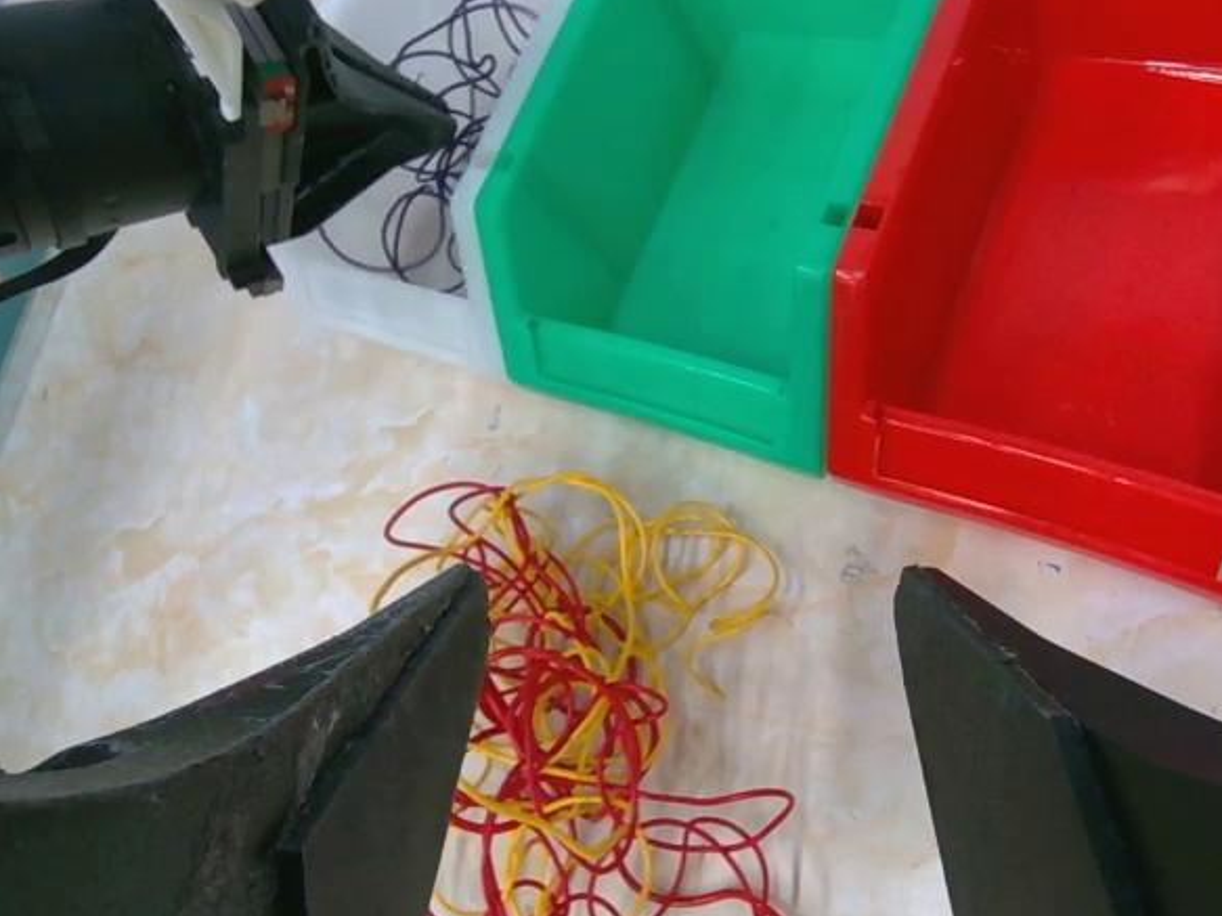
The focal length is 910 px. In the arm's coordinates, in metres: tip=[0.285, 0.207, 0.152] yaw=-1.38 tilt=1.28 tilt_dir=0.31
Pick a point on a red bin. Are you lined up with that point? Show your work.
Red bin: pixel (1135, 298)
Going straight down, the gripper lands at: (882, 691)
Offset right in the picture ≈ 0.087 m
Offset up in the picture ≈ 0.112 m
Picture right, in the arm's axes = (cos(yaw), sin(yaw)) = (cos(-1.38), sin(-1.38)) = (0.190, -0.982)
Picture up, in the arm's axes = (-sin(yaw), cos(yaw)) = (0.982, 0.190)
Move = offset right × picture right + offset up × picture up = 0.087 × (0.190, -0.982) + 0.112 × (0.982, 0.190) = (0.127, -0.064) m
Target = tip + move = (0.285, 0.207) + (0.127, -0.064) = (0.412, 0.143) m
Length of the move = √(0.127² + (-0.064)²) = 0.142 m
Lined up (within 0.02 m)? 0.142 ≥ 0.02, so no
